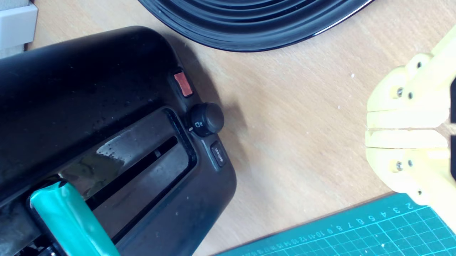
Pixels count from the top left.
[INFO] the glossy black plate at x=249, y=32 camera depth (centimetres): 32
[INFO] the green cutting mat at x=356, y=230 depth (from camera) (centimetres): 37
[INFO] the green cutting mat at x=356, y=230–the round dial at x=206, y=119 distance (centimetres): 26
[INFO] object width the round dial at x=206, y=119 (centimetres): 5
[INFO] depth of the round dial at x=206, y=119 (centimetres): 32
